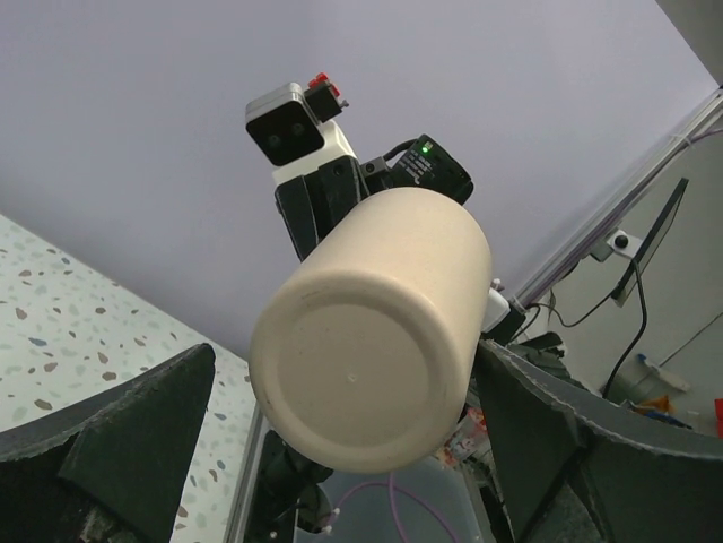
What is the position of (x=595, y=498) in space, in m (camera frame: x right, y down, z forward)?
(0.037, 0.036, 0.070)

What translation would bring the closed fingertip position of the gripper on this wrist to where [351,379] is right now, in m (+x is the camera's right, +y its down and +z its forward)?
(0.004, 0.002, -0.037)

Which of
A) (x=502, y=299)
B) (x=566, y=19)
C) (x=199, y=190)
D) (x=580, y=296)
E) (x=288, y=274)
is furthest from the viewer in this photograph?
(x=580, y=296)

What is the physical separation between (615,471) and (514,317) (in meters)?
0.547

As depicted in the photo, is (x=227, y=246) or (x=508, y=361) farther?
(x=227, y=246)

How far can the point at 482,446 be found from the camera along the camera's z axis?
3.550 feet

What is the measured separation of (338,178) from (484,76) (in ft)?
1.814

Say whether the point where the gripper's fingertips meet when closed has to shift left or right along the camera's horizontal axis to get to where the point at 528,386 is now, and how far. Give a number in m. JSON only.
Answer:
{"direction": "right", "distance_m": 0.044}

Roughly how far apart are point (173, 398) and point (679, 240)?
9.572 feet

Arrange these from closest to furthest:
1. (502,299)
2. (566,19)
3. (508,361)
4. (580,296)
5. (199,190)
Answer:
(508,361) → (502,299) → (566,19) → (199,190) → (580,296)

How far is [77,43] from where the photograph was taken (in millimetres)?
685

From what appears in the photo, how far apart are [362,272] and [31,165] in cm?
88.9

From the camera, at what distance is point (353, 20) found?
677mm

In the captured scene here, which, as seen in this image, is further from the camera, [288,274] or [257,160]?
[288,274]

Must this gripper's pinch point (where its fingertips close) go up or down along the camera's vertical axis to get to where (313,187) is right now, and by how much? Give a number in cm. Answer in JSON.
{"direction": "up", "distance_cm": 8.0}

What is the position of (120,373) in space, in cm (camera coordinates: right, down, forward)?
(-36.3, 14.4, 63.8)

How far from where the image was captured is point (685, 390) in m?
2.599

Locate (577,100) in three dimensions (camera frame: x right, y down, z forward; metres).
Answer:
(0.351, -0.294, 0.734)

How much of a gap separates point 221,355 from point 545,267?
64.0cm

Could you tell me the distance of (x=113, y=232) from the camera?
31.48 inches

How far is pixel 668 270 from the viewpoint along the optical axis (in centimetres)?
249.1

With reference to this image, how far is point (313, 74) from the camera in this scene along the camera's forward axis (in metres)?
0.708

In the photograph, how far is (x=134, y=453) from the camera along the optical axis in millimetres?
97

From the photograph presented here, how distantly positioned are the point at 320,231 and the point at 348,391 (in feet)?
0.556

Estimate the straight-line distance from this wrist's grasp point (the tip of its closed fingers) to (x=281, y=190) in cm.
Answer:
16.3

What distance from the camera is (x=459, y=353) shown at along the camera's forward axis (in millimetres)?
106

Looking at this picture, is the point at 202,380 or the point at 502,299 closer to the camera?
the point at 202,380
